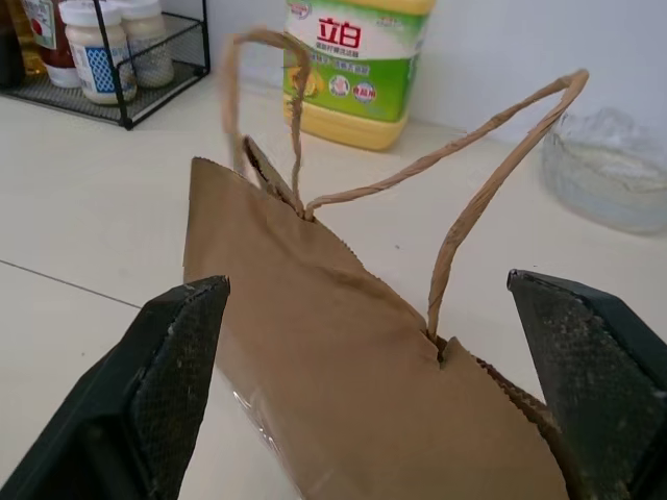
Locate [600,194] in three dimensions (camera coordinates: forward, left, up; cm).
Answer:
(38.9, -26.0, 5.4)

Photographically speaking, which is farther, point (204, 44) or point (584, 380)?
point (204, 44)

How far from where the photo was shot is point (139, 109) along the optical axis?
0.471 meters

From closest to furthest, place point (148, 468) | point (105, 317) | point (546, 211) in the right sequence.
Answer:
point (148, 468) < point (105, 317) < point (546, 211)

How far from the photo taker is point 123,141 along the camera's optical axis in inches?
16.60

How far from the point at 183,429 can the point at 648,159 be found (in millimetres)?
550

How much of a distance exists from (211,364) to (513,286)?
74 millimetres

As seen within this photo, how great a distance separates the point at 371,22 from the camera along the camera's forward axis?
371 millimetres

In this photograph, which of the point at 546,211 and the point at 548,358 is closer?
the point at 548,358

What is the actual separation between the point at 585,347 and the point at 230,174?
137mm

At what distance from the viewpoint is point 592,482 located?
0.233 ft

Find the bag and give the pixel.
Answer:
(354, 354)

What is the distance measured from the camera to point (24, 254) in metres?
0.293

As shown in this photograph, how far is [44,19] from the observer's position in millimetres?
436

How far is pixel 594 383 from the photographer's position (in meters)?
0.071

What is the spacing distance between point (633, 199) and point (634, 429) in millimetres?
400

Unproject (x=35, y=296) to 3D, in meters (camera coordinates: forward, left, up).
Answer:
(0.268, 0.193, -0.030)

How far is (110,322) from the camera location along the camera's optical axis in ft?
0.850
